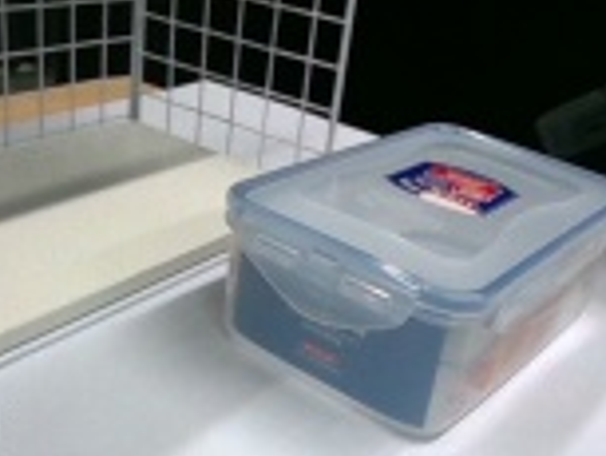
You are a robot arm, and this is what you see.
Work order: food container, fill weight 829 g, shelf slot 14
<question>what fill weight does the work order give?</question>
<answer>829 g</answer>
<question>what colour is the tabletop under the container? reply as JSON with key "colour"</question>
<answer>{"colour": "white"}</answer>
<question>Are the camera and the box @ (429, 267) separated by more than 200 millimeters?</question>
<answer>Yes</answer>
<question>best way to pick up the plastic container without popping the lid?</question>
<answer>Grip the body, not the lid</answer>
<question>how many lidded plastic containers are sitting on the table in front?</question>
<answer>There is one lidded container on the table.</answer>
